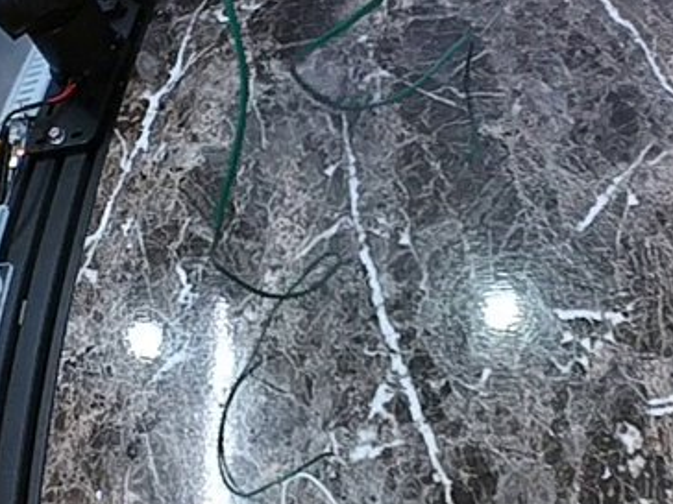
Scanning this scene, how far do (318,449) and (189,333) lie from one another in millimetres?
106

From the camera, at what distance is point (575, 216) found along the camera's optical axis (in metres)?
0.35

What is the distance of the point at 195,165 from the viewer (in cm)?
42.7

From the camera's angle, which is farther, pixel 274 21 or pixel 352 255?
pixel 274 21

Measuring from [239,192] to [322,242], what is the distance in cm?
7.1

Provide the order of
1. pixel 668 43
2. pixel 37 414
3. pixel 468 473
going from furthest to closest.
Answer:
pixel 668 43 > pixel 37 414 > pixel 468 473

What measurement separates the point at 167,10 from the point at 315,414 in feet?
1.28

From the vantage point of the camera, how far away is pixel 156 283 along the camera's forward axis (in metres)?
0.39

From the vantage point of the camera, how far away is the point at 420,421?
0.31 metres

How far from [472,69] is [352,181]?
122 millimetres

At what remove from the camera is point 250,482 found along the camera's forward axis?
313 millimetres

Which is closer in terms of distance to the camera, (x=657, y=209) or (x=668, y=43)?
(x=657, y=209)

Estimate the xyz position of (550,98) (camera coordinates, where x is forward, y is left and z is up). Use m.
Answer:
(0.397, -0.141, 0.103)

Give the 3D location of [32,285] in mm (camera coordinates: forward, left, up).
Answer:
(404, 210, -22)

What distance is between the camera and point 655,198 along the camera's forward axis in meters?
0.35

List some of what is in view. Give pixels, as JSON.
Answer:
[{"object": "thin green cable", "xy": [243, 95]}]

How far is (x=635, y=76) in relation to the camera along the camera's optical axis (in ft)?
1.29

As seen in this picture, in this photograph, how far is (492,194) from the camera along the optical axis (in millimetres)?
370
